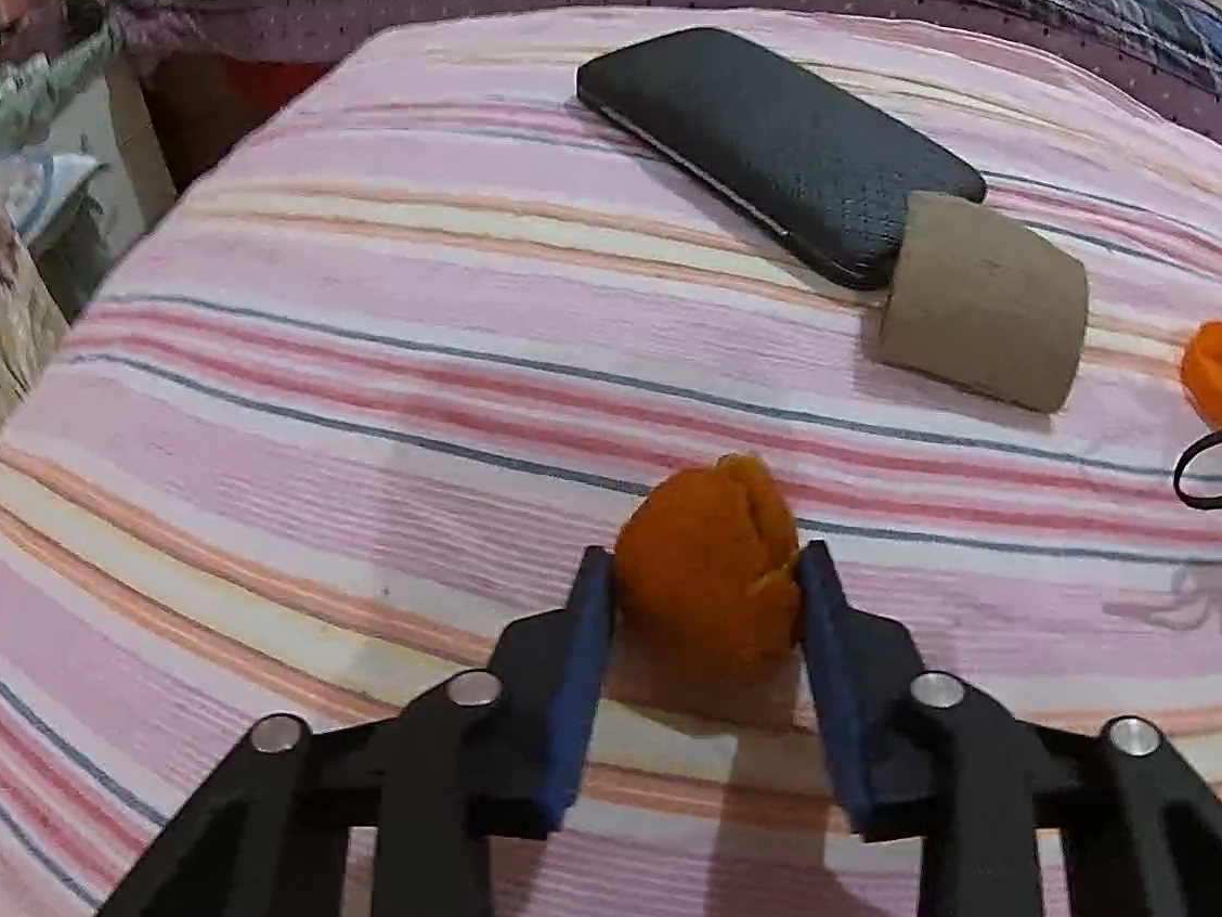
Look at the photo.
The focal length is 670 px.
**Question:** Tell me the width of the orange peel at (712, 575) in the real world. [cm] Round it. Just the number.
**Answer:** 3

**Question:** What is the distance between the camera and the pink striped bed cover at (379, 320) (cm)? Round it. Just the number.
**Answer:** 17

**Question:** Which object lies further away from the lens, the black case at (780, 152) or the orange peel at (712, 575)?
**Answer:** black case

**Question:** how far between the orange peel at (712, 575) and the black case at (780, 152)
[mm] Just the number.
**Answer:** 154

